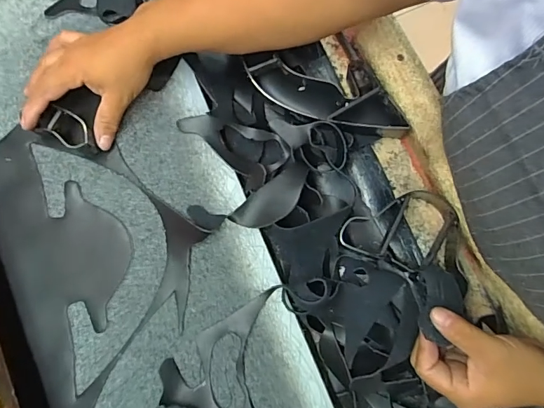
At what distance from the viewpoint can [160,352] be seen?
409 mm

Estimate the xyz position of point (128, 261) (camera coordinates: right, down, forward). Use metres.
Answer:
(-0.148, 0.060, 0.426)

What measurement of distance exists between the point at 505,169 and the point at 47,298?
0.425m

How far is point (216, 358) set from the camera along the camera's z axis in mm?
405

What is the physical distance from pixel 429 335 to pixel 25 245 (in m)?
0.402

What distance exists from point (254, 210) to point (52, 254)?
0.699ft

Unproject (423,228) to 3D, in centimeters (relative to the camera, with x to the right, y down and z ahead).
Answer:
(15.9, 2.6, 43.6)

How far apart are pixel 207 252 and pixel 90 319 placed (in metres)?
0.134

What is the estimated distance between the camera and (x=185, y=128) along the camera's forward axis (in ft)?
1.462

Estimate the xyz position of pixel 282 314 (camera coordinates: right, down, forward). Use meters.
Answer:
(0.010, 0.110, 0.411)

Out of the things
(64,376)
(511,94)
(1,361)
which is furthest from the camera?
(64,376)

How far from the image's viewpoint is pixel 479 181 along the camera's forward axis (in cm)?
27.9

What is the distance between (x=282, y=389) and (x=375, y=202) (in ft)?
0.689

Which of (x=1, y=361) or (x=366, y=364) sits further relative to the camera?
(x=366, y=364)

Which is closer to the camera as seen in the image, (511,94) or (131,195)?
(511,94)

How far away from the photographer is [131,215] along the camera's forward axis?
0.435 metres

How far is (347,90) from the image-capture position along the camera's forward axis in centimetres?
46.7

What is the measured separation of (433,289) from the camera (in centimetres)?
37.5

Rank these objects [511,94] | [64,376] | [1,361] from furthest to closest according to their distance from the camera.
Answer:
[64,376], [1,361], [511,94]

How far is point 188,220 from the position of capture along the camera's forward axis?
422mm

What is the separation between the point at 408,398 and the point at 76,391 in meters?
0.327

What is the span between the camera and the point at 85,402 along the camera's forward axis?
402 millimetres

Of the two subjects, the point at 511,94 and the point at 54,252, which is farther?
the point at 54,252
